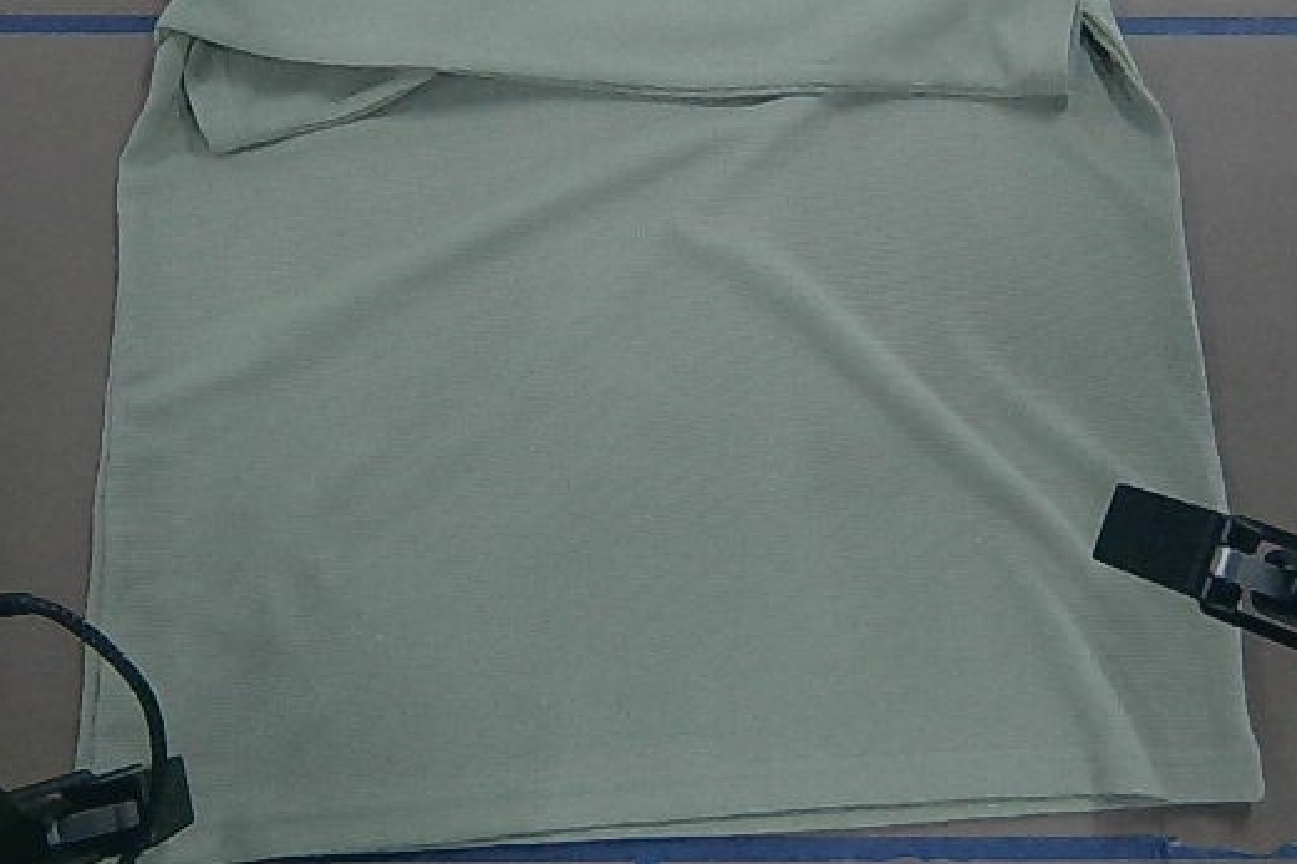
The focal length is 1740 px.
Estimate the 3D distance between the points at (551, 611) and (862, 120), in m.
0.288
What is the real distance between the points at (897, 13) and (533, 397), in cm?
26.6
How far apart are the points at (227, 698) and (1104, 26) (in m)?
0.534
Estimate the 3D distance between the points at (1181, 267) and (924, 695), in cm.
24.4
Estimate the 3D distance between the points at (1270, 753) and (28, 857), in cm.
51.2
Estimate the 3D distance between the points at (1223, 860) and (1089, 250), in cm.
28.4
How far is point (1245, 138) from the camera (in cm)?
88.6
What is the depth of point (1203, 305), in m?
0.851
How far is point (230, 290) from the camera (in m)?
0.847
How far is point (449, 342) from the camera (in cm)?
83.2
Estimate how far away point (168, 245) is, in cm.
85.1
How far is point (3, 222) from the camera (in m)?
0.857
